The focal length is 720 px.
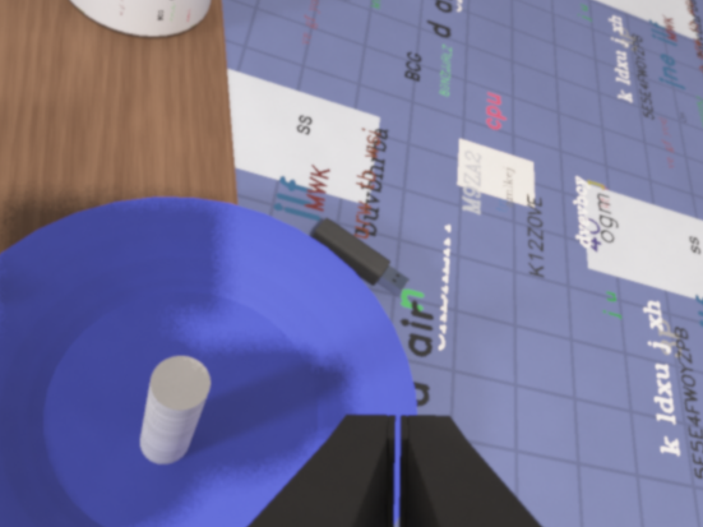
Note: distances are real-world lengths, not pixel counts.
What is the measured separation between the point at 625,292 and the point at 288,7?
25.3 cm

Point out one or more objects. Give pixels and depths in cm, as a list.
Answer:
- plate (83,363): 28.2 cm
- cylinder (174,408): 22.1 cm
- plug (360,257): 33.4 cm

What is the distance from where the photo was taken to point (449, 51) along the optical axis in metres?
0.447

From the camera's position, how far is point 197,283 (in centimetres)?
31.1

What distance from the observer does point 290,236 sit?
1.060 feet

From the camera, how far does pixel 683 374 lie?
0.373 metres

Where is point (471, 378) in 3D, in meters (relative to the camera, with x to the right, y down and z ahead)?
(0.057, 0.054, 0.333)

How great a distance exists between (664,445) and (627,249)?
117 millimetres

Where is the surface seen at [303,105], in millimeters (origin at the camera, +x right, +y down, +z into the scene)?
(-25, -85, 388)

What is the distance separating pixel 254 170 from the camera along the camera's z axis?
35.7cm

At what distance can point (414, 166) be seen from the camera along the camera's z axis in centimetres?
39.0

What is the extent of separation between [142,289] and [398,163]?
0.505ft

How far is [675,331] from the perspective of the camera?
0.387 m

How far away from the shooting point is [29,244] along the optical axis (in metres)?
0.286
